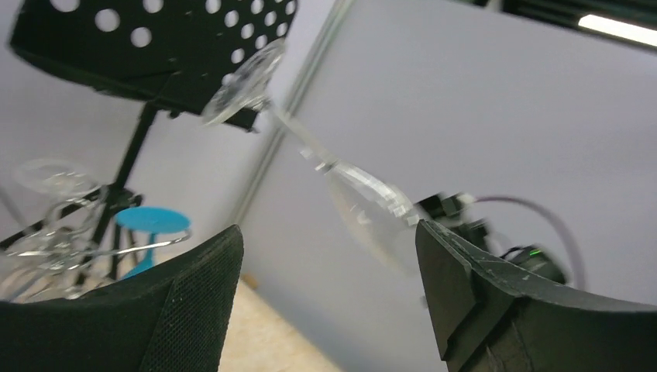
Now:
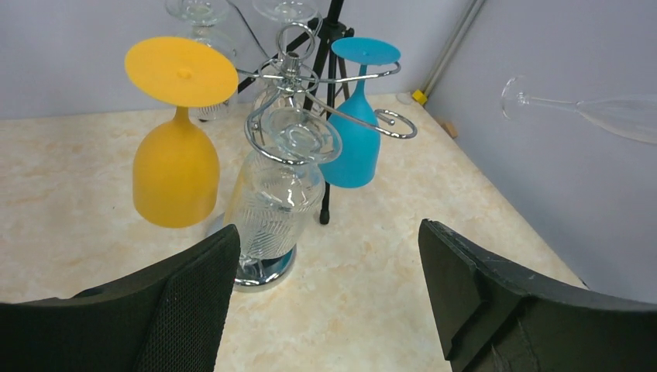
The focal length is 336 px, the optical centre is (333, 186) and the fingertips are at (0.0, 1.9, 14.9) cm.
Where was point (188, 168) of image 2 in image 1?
out of view
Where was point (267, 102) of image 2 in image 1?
[27, 282]
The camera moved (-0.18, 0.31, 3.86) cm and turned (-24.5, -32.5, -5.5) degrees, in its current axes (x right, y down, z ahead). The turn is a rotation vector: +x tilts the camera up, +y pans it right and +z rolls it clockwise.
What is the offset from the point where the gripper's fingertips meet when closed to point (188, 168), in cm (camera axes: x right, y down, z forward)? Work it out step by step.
Match in image 1: out of view, so can't triangulate
Depth ~ 29.0 cm
Right of the camera = (x - centre x) * depth / focal length = (188 - 333) * 29.0 / 336 = -12.5 cm
Down from the camera = (y - centre y) * depth / focal length = (168 - 186) * 29.0 / 336 = -1.6 cm
From the fingertips = (right, down, depth) - fingertips = (-12.5, -1.6, 29.0) - (0.0, 1.9, 14.9) = (-12.5, -3.5, 14.1) cm
Would the fingertips close on that exact spot? no
